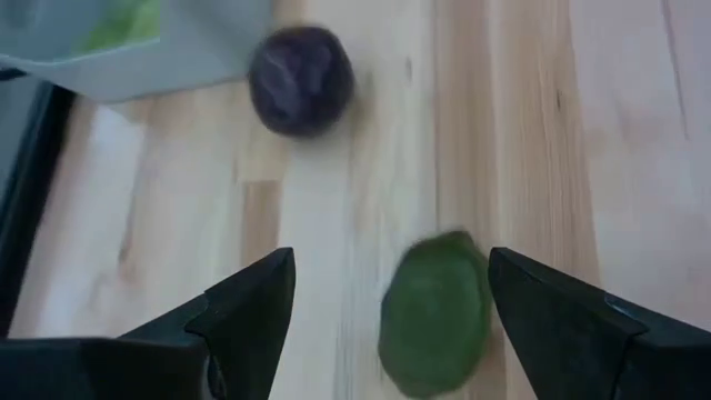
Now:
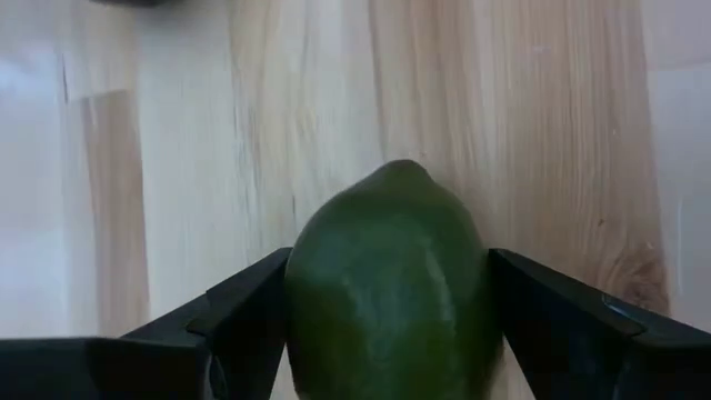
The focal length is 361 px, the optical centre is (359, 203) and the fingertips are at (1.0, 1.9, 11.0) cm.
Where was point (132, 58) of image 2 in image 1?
[284, 163]
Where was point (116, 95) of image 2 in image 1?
[268, 182]
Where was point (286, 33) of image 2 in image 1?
[384, 162]
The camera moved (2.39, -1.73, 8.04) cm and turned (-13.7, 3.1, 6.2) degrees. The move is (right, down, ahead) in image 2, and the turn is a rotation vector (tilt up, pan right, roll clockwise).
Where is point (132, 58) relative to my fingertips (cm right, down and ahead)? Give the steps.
Same point in image 1: (284, 163)
Lens distortion: small
Corrected for the turn = (284, 163) rotated by (13.7, -3.1, -6.2) degrees = (249, 81)
Disparity in x = 249 − 132 = 117 px
Pixels from centre = 249 − 359 = -110 px
Depth = (focal length × move right − pixels from centre × move ahead) / disparity = (361 × 2.39 − (-110) × 8.04) / 117 = (862.79 − (-884.4)) / 117 = 1747.19 / 117 = 14.9 cm
Right of the camera = (x − centre x) × depth / focal length = (132 − 359) × 14.9 / 361 = -9.4 cm
Down from the camera = (y − centre y) × depth / focal length = (58 − 203) × 14.9 / 361 = -6.0 cm
From the fingertips = (right, down, depth) − fingertips = (-9.4, -6.0, 14.9) − (1.0, 1.9, 11.0) = (-10.4, -7.9, 3.9) cm
Between the fingers? no
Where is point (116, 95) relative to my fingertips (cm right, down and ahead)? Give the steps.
Same point in image 1: (268, 182)
Lens distortion: small
Corrected for the turn = (268, 182) rotated by (13.7, -3.1, -6.2) degrees = (236, 103)
Disparity in x = 236 − 116 = 120 px
Pixels from centre = 236 − 359 = -123 px
Depth = (focal length × move right − pixels from centre × move ahead) / disparity = (361 × 2.39 − (-123) × 8.04) / 120 = (862.79 − (-988.92)) / 120 = 1851.71 / 120 = 15.4 cm
Right of the camera ≈ -10.5 cm
Down from the camera ≈ -4.7 cm
From the fingertips = (right, down, depth) − fingertips = (-10.5, -4.7, 15.4) − (1.0, 1.9, 11.0) = (-11.5, -6.6, 4.4) cm
Between the fingers? no
